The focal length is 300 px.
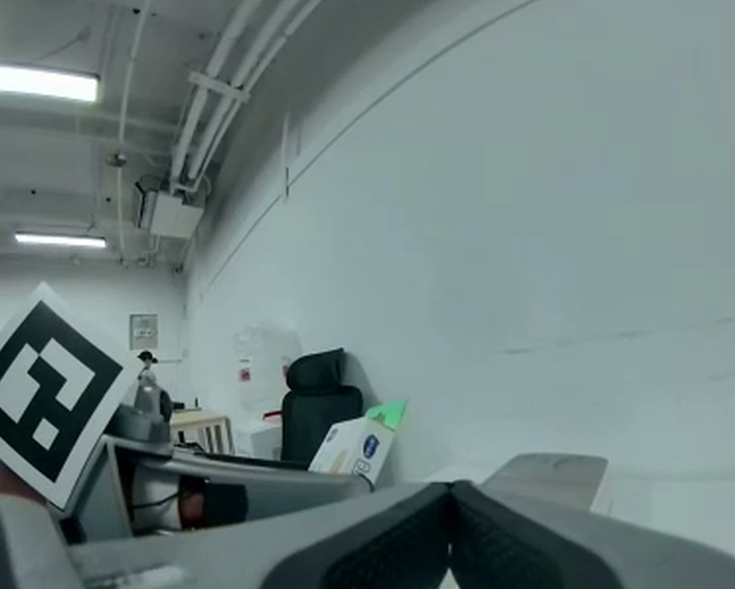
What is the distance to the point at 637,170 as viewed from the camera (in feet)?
1.50

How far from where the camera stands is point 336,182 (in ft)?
4.53

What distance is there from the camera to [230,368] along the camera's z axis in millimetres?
2580

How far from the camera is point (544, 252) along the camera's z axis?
617mm

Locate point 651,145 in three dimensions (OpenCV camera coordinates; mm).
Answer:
(576, -356, 433)

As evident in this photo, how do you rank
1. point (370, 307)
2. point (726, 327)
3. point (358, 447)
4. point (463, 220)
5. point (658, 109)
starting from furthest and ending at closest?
point (370, 307), point (463, 220), point (658, 109), point (726, 327), point (358, 447)

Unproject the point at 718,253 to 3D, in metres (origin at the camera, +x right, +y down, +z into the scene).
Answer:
(0.636, -0.107, 0.318)

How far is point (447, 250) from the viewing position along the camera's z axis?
2.778 ft

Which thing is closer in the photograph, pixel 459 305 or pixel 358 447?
pixel 358 447

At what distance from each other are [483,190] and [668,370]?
25.30 inches

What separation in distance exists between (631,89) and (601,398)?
73.8cm

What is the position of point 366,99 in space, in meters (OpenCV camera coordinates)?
(-0.043, -0.892, 1.303)

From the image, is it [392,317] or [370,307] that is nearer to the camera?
[392,317]

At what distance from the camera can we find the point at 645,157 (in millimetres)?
444

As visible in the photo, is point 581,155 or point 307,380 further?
point 307,380

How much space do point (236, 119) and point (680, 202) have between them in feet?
11.36

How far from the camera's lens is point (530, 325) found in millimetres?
625

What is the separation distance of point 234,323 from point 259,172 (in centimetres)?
119.3

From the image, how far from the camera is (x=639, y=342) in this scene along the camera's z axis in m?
0.43

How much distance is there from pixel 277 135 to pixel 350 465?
2.46m

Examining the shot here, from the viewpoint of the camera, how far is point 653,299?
16.32 inches

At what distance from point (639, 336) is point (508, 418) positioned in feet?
1.21

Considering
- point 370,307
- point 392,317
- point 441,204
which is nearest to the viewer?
point 441,204
